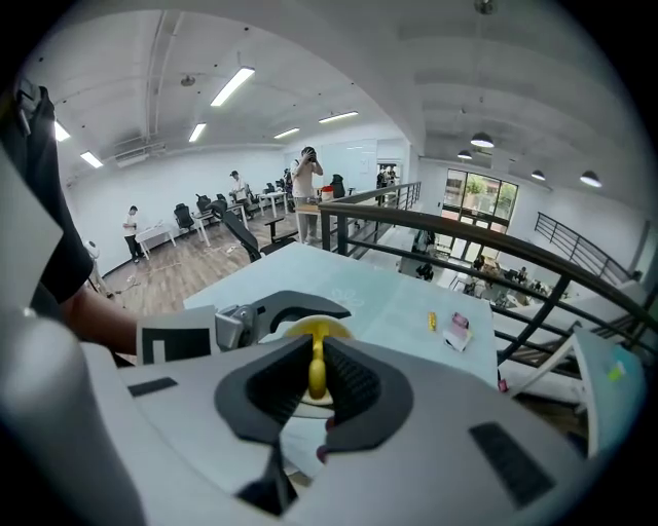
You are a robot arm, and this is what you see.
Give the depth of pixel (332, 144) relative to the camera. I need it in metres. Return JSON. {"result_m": 4.30}
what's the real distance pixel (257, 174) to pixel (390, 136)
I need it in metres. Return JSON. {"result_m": 4.70}
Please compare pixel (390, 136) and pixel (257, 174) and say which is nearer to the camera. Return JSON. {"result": "pixel (390, 136)"}
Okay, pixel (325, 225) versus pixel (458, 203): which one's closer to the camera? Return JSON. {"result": "pixel (325, 225)"}
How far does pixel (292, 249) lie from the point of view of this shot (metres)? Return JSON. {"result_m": 1.00}
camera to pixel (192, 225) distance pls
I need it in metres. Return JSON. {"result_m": 4.27}
